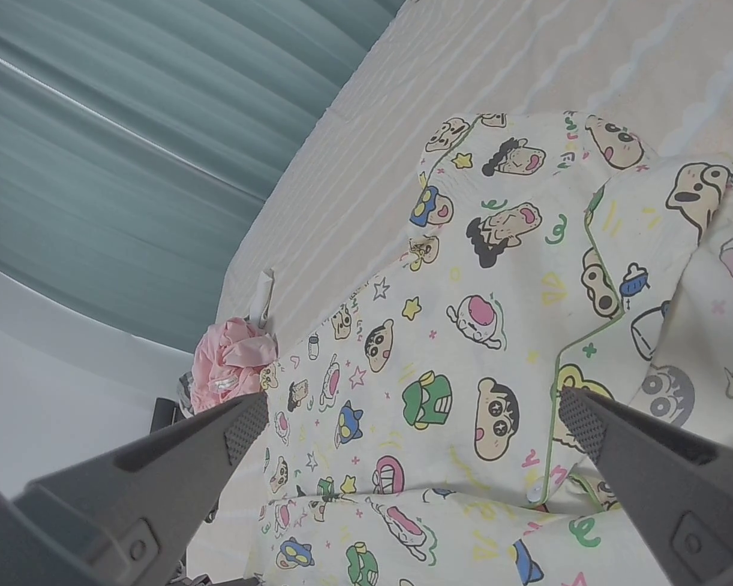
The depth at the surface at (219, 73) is one thousand one hundred thirty millimetres.
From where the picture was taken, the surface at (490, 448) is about one hundred eighty-four millimetres away.
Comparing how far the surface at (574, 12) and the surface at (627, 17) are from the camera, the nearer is the surface at (627, 17).
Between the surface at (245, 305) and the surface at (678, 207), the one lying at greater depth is the surface at (245, 305).
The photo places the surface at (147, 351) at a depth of two thousand three hundred seventeen millimetres.
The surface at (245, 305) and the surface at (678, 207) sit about nine hundred eighty-four millimetres from each other.
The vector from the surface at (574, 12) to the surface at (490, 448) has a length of four hundred twenty millimetres.
